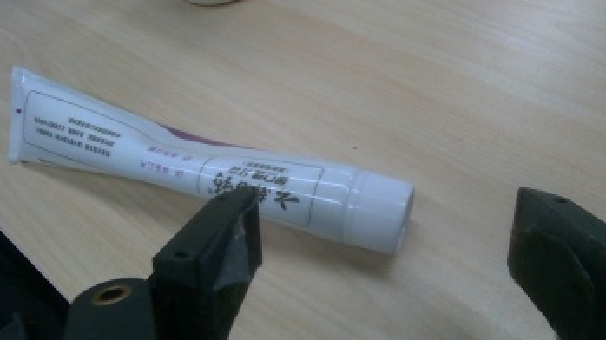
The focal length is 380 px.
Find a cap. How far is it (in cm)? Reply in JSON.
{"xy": [382, 195], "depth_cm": 13.1}
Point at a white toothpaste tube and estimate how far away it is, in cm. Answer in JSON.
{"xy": [339, 202], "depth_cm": 13.1}
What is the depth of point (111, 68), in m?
0.22
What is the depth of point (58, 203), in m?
0.17
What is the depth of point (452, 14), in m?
0.22
